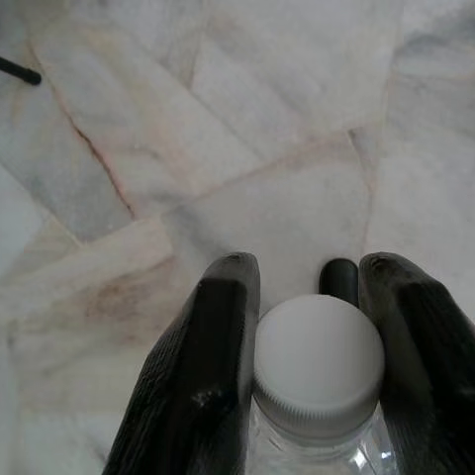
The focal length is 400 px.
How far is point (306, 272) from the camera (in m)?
0.643
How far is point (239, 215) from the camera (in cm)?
66.8
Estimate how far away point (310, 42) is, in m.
0.697
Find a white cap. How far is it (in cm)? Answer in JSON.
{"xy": [320, 358], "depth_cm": 7.8}
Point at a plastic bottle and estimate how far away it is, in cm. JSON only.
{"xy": [318, 423], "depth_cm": 7.2}
